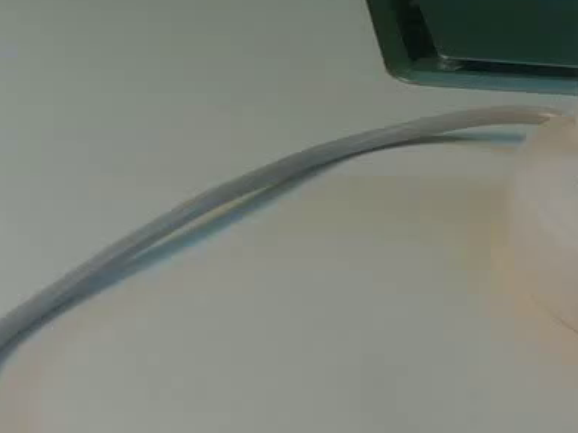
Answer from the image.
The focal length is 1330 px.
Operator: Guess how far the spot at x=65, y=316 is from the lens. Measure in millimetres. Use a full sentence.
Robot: In this image, the depth of the spot at x=65, y=316 is roughly 370 mm.
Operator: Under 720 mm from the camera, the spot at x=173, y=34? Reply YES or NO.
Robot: YES
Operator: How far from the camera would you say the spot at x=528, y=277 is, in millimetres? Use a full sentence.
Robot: Measured from the camera, the spot at x=528, y=277 is 400 mm away.
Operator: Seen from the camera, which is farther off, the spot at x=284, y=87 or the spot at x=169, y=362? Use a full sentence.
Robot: Seen from the camera, of the spot at x=284, y=87 and the spot at x=169, y=362 the further one is the spot at x=284, y=87.
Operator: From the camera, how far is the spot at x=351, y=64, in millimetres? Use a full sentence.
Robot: By my estimate, the spot at x=351, y=64 is 511 mm from the camera.
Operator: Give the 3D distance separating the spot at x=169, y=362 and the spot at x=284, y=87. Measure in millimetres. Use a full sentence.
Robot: In the real scene, the spot at x=169, y=362 and the spot at x=284, y=87 are separated by 160 mm, point to point.
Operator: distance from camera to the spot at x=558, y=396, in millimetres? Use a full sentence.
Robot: From where the picture was taken, the spot at x=558, y=396 is about 365 mm away.
